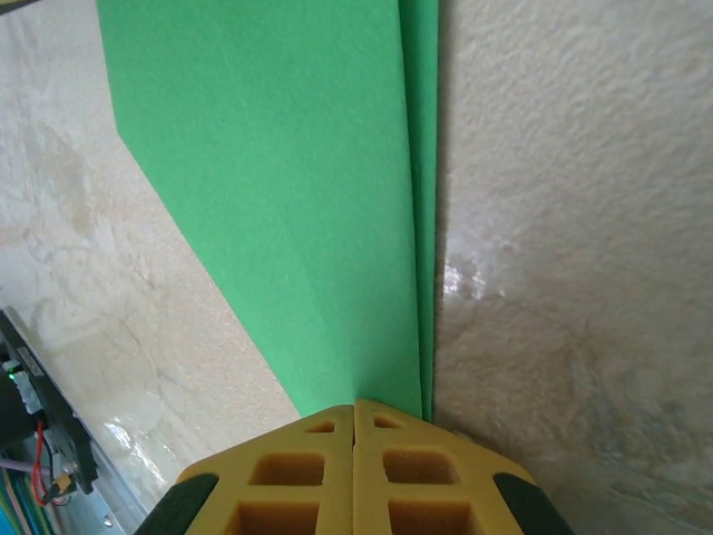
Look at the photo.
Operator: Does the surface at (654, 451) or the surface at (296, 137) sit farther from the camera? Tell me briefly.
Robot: Looks like the surface at (296, 137).
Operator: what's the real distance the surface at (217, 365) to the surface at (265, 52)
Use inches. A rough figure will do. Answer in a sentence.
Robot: It's about 4 inches.
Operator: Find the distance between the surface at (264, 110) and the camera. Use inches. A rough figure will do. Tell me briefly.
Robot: Depth: 3 inches.
